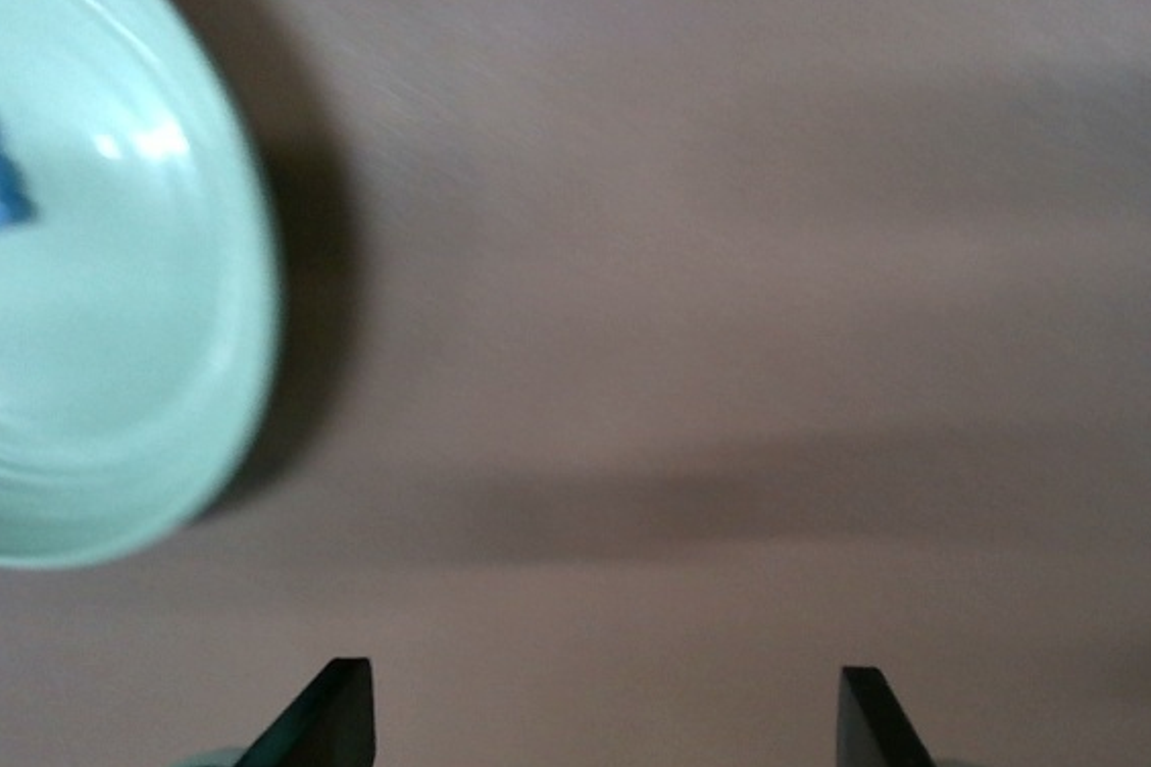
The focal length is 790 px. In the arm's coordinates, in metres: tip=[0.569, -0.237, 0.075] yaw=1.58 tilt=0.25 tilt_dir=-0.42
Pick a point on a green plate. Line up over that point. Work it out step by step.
Green plate: at (135, 272)
Going straight down, the gripper lands at: (650, 528)
Error right in the image: about -0.146 m
Error up in the image: about 0.080 m
Image right, in the arm's axes = (cos(yaw), sin(yaw)) = (cos(1.58), sin(1.58)) = (-0.009, 1.000)
Image up, in the arm's axes = (-sin(yaw), cos(yaw)) = (-1.000, -0.009)
Move = error right * image right + error up * image up = -0.146 * (-0.009, 1.000) + 0.080 * (-1.000, -0.009) = (-0.079, -0.147) m
Target = tip + move = (0.569, -0.237) + (-0.079, -0.147) = (0.490, -0.384) m
Distance to move = sqrt((-0.079)^2 + (-0.147)^2) = 0.167 m
Lined up before moving (within 0.02 m)? 0.167 >= 0.02, so no
